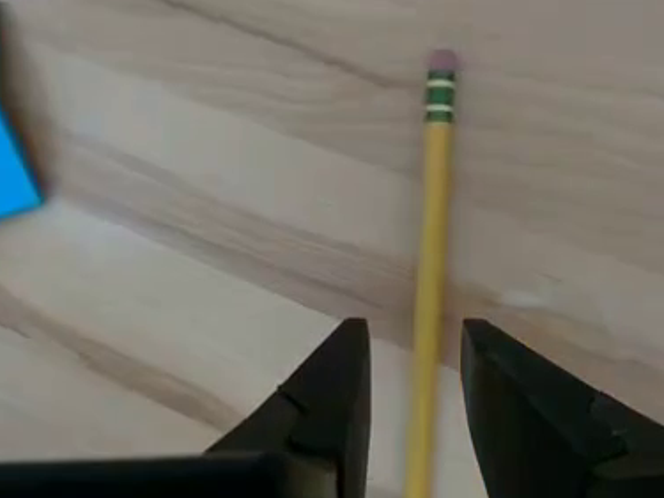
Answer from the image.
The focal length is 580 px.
How far is the yellow pencil at (432, 217) from the end of the gripper fingers in centimeters? Roughly is fine. Number only. -> 5
